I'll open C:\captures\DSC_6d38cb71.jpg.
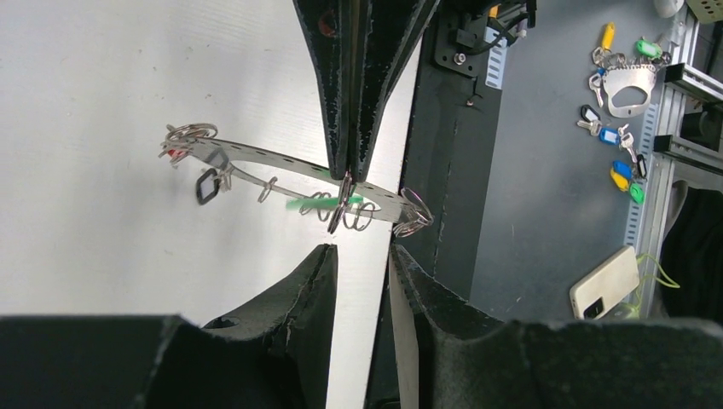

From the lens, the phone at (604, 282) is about 61 centimeters away.
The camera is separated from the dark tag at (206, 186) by 35 centimeters.
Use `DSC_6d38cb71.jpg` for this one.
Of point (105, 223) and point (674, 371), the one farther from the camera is point (105, 223).
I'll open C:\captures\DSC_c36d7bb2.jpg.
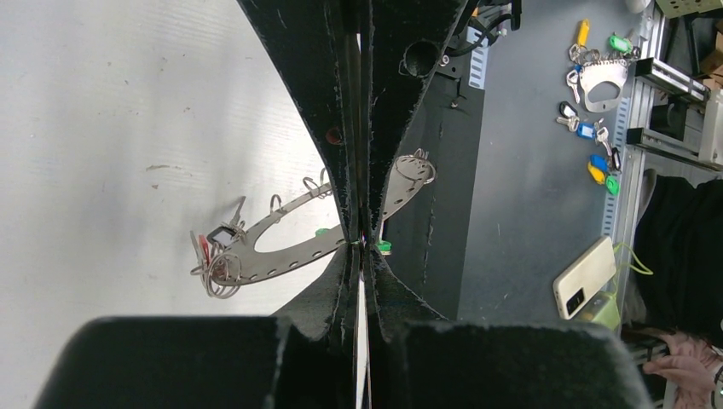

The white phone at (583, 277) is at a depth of 62 centimeters.
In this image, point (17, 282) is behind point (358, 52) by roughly 18 centimeters.
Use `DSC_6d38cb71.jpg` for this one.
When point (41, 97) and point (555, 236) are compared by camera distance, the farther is point (555, 236).
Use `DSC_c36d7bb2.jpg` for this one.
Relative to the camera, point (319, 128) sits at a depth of 10 centimeters.
